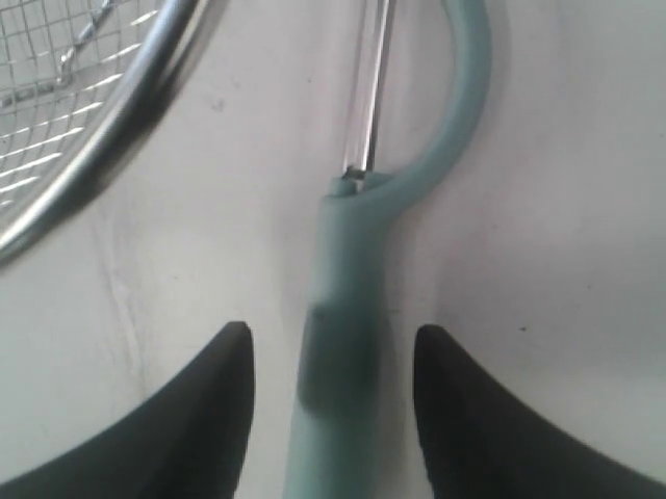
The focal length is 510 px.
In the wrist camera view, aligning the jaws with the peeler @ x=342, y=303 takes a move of 1 mm to the right and 14 mm up.
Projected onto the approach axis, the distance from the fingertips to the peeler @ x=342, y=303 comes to 6 mm.
